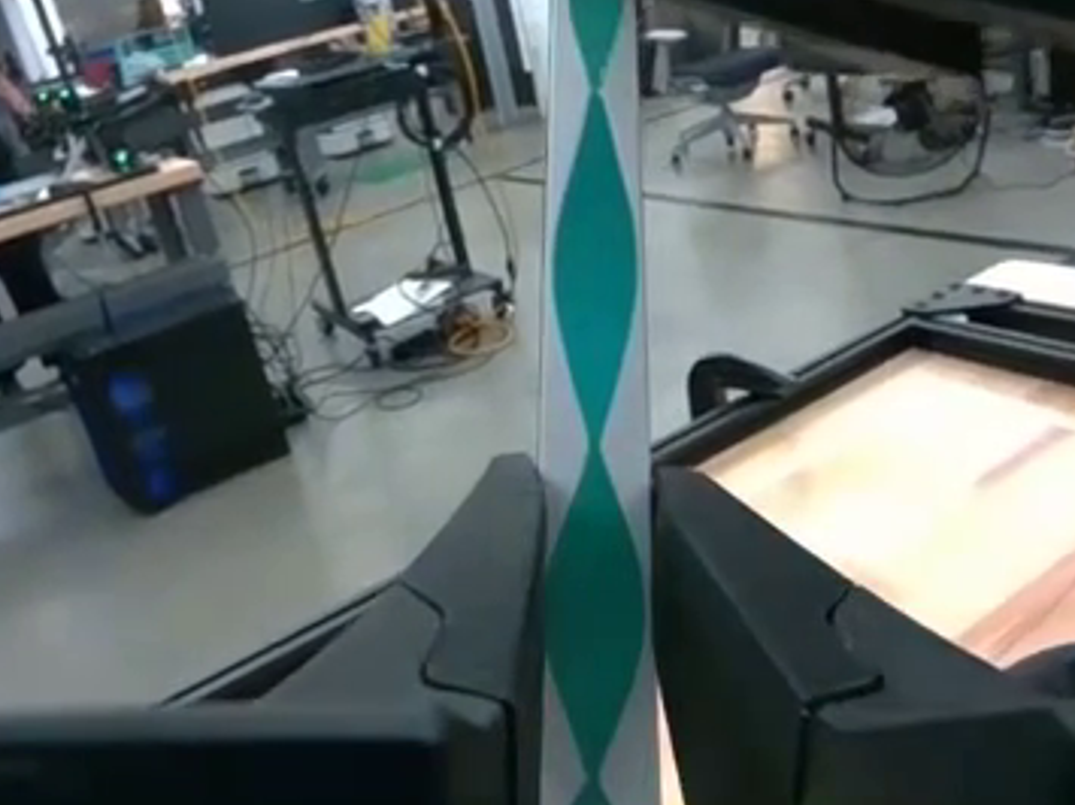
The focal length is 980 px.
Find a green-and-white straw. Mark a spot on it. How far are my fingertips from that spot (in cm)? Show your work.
Where the fingertips would meet: at (596, 504), depth ≈ 11.0 cm
Green-and-white straw: at (595, 325), depth ≈ 9.8 cm
Ahead = object depth − fingertip depth = 9.8 − 11.0 = -1.2 cm
Right of the fingertips ≈ -0.1 cm
Down from the fingertips ≈ -2.0 cm
Straight-line distance = √(ahead² + right² + down²) = √((-1.2)² + (-0.1)² + (-2.0)²) = 2.3 cm
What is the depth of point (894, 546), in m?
0.516
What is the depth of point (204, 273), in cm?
283.4
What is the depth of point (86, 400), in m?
2.607
